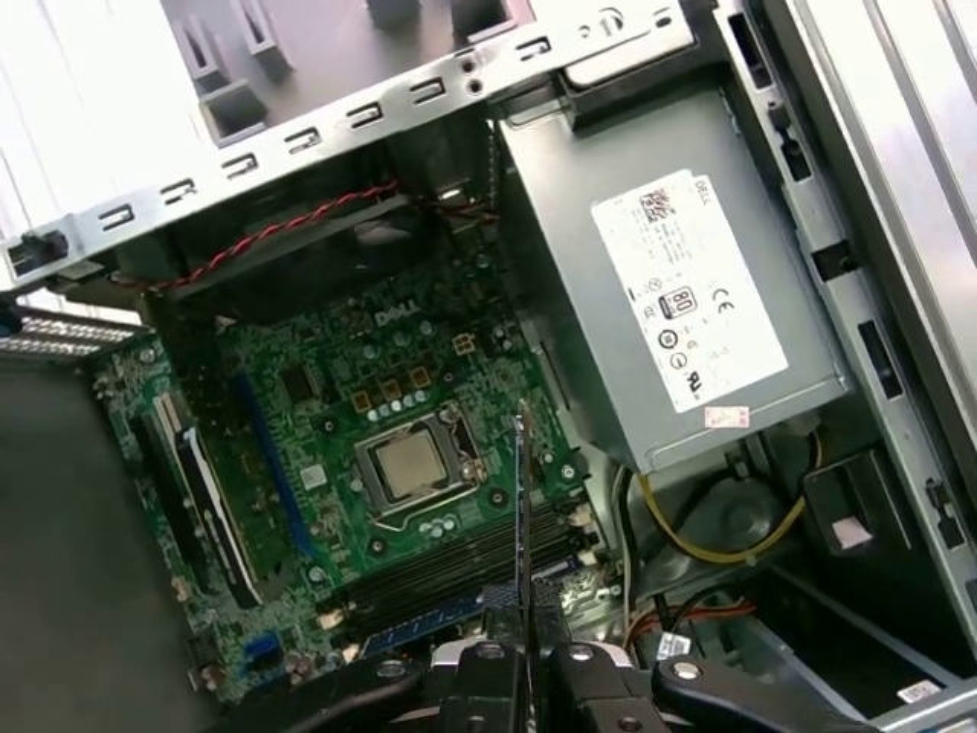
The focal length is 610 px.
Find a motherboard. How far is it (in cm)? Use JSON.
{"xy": [321, 458], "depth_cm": 35.1}
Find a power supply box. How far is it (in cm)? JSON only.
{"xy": [687, 332], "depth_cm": 20.9}
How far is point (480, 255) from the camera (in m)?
0.351
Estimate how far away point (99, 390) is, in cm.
35.1
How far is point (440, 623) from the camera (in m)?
0.324
